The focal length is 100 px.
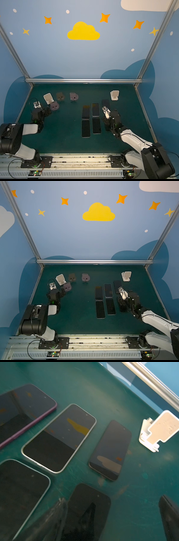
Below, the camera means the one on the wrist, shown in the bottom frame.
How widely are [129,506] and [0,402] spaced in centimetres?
30.1

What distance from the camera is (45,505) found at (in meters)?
0.17

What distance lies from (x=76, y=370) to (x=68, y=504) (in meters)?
0.35

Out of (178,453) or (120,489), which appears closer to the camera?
(120,489)

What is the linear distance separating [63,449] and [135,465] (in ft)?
0.57

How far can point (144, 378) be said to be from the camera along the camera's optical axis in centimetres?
30.5

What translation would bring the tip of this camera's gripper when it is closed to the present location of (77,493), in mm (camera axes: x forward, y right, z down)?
(85, -38, 20)

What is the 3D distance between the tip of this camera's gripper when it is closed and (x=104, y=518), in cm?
9.9

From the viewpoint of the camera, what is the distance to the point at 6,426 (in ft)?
0.66

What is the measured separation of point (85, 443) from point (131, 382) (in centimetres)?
34.9

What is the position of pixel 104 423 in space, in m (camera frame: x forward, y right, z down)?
(0.267, 0.043, -0.071)

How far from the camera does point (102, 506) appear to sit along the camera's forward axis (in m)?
0.18

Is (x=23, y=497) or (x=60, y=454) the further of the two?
(x=60, y=454)

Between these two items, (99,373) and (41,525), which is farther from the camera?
(99,373)

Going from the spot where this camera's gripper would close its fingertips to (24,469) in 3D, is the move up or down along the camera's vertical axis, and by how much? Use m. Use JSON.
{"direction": "up", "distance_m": 0.020}

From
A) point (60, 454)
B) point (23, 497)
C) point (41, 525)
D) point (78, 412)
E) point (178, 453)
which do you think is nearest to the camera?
point (41, 525)

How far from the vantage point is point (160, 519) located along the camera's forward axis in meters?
0.20

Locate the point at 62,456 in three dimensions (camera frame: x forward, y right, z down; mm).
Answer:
(201, -46, 7)

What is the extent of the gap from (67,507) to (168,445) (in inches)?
14.36

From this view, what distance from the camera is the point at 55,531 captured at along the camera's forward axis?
0.09 meters

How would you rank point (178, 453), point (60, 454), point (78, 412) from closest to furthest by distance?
point (60, 454), point (78, 412), point (178, 453)

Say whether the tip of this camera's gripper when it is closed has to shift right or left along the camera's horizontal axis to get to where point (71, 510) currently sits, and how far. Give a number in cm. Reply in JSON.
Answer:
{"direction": "left", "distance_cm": 4.5}

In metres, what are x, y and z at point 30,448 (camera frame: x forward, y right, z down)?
(0.193, -0.094, -0.006)

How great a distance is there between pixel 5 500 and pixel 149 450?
1.042ft

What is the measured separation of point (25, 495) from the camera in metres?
0.17

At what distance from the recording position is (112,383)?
0.36m

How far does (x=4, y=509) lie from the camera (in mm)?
156
